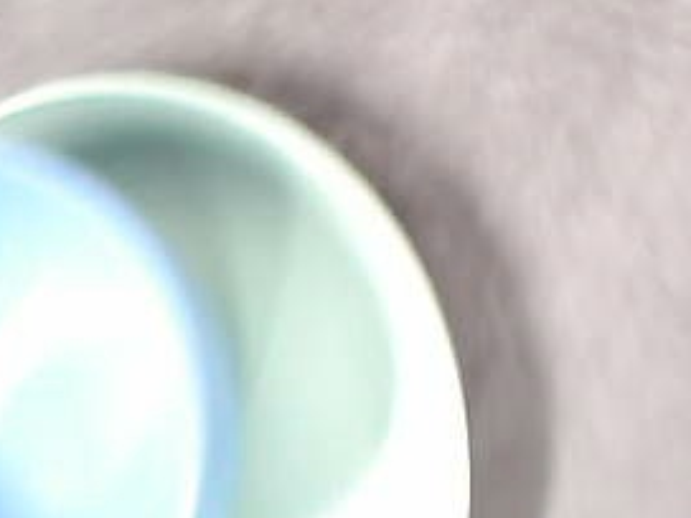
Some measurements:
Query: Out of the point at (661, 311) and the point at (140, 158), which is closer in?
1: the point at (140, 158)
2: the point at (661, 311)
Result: 2
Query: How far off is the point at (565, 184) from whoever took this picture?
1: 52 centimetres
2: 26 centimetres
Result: 2
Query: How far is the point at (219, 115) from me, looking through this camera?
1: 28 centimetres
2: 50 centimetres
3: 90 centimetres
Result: 1
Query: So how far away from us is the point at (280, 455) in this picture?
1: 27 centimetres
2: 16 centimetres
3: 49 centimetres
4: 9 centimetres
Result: 1
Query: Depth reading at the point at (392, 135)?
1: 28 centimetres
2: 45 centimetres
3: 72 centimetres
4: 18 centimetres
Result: 1
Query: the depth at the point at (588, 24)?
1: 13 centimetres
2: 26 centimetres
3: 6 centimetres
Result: 2
